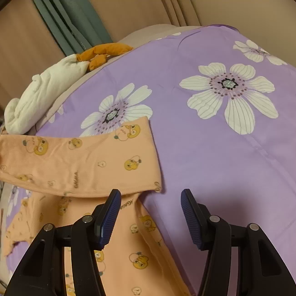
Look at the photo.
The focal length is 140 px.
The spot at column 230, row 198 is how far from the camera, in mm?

136 millimetres

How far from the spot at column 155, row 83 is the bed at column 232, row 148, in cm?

27.4 centimetres

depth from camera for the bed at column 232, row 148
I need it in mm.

171 millimetres

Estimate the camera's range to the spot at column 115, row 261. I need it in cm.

13.4 centimetres

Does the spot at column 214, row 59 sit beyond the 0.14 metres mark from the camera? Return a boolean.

True

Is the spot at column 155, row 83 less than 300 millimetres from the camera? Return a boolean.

False

